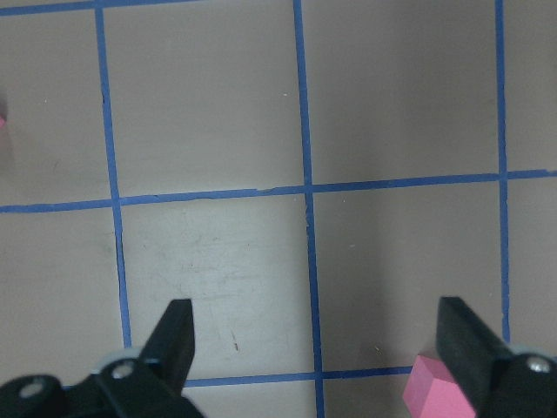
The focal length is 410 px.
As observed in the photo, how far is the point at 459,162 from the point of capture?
499 mm

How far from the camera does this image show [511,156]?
498 millimetres

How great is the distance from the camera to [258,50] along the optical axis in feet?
1.611

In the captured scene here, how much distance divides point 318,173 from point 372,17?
19.8cm

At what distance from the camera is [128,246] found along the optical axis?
0.506 metres

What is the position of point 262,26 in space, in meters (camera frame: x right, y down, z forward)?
(-0.028, -0.218, 0.489)

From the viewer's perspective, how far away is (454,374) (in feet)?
0.423

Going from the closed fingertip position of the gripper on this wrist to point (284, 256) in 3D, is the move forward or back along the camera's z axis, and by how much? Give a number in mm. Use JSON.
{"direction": "forward", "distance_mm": 347}

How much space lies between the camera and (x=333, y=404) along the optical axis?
0.517m

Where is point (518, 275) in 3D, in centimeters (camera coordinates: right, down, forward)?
(29.0, 8.5, 50.7)

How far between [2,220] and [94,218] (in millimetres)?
116

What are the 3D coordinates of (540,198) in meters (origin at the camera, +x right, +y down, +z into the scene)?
(0.315, -0.011, 0.501)

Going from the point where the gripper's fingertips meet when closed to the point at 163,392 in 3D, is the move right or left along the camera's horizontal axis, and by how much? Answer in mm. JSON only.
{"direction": "left", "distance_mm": 37}

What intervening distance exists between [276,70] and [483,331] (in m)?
0.433

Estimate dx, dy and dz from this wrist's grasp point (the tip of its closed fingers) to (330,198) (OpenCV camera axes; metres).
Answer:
(0.044, -0.051, 0.343)

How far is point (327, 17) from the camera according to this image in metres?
0.489

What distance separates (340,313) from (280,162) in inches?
7.96

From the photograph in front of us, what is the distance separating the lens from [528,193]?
1.642 feet

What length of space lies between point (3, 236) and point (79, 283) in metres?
0.111

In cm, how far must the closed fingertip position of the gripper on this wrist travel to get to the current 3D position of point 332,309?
36.5

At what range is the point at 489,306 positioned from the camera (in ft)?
1.670

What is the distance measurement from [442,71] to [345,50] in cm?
12.0
